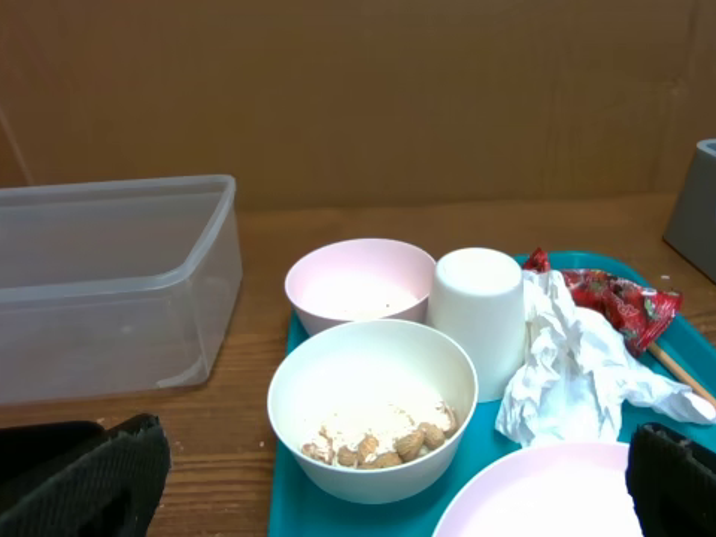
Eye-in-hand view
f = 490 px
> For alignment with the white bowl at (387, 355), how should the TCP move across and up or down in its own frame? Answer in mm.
The gripper should go 8 mm to the left and 122 mm down.
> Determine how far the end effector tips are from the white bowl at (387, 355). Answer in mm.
It's 231 mm.
